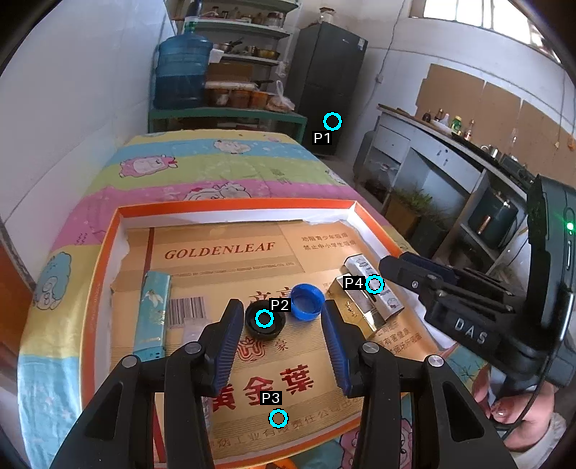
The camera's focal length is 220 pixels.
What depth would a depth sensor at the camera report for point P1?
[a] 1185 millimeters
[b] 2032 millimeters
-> [b] 2032 millimeters
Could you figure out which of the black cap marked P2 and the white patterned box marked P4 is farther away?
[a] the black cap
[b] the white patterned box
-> [b] the white patterned box
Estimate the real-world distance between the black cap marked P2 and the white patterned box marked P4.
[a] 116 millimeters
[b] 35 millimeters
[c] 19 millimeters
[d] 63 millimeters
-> [a] 116 millimeters
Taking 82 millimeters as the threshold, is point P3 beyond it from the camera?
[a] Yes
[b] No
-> [a] Yes
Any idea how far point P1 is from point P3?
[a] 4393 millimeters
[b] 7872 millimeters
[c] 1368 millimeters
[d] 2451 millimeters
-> [d] 2451 millimeters
